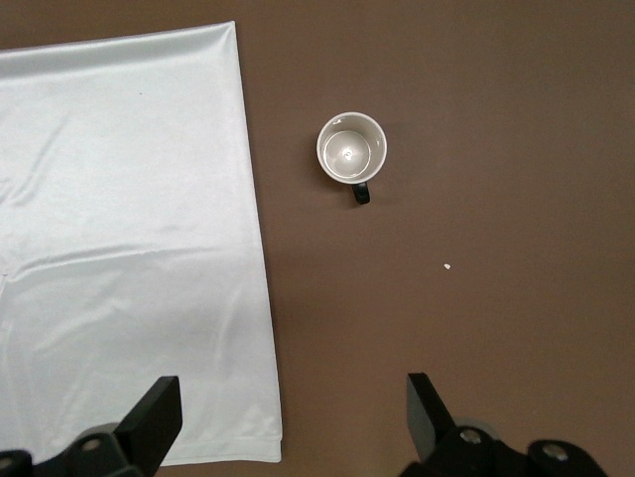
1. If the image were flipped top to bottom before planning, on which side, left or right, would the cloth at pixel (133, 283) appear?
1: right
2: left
2
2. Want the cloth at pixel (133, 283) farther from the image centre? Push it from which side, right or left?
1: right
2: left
1
